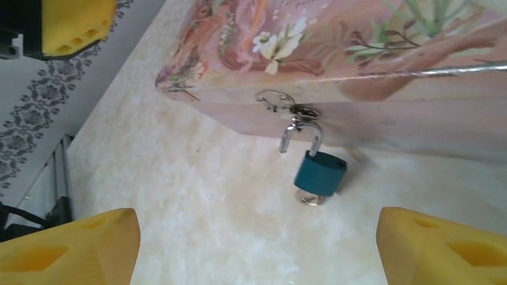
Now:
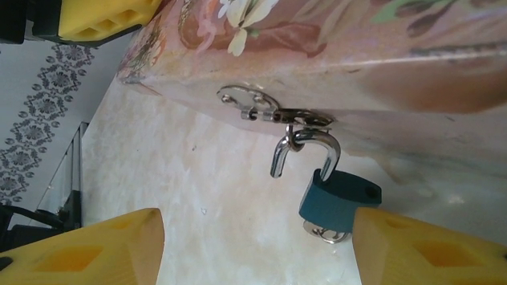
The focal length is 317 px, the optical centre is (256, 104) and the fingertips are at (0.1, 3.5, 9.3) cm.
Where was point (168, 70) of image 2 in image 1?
[215, 82]
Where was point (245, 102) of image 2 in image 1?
[272, 101]
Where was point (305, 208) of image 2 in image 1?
[299, 178]
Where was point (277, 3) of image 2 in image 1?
[295, 48]
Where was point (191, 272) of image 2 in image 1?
[200, 245]
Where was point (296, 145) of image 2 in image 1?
[298, 129]
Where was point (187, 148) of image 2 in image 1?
[191, 150]
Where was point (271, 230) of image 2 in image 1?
[269, 203]
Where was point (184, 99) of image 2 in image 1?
[219, 102]
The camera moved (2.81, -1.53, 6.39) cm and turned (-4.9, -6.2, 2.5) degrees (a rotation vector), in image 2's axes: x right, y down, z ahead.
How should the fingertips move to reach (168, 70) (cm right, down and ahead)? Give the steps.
In image 1: (215, 82)
Lens distortion: small
With the camera's turn undone = (215, 82) rotated by (4.9, 6.2, -2.5) degrees = (248, 56)
Disparity in x = 248 − 168 = 80 px
Pixels from centre = 248 − 256 = -8 px
Depth = (focal length × move right − pixels from centre × move ahead) ÷ disparity = (317 × 2.81 − (-8) × 6.39) ÷ 80 = (890.77 − (-51.12)) ÷ 80 = 941.89 ÷ 80 = 11.8 cm
Right of the camera = (x − centre x) × depth ÷ focal length = (168 − 256) × 11.8 ÷ 317 = -3.3 cm
Down from the camera = (y − centre y) × depth ÷ focal length = (70 − 104) × 11.8 ÷ 317 = -1.3 cm
Offset = (right, down, depth) − fingertips = (-3.3, -1.3, 11.8) − (0.1, 3.5, 9.3) = (-3.4, -4.8, 2.5) cm
Would closing now pinch that exact spot? no
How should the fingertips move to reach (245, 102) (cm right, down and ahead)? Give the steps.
In image 1: (272, 101)
Lens distortion: small
With the camera's turn undone = (272, 101) rotated by (4.9, 6.2, -2.5) degrees = (306, 72)
Disparity in x = 306 − 245 = 61 px
Pixels from centre = 306 − 256 = 50 px
Depth = (focal length × move right − pixels from centre × move ahead) ÷ disparity = (317 × 2.81 − 50 × 6.39) ÷ 61 = (890.77 − 319.5) ÷ 61 = 571.27 ÷ 61 = 9.4 cm
Right of the camera = (x − centre x) × depth ÷ focal length = (245 − 256) × 9.4 ÷ 317 = -0.3 cm
Down from the camera = (y − centre y) × depth ÷ focal length = (102 − 104) × 9.4 ÷ 317 = -0.1 cm
Offset = (right, down, depth) − fingertips = (-0.3, -0.1, 9.4) − (0.1, 3.5, 9.3) = (-0.4, -3.6, 0.1) cm
Would closing now pinch that exact spot? no
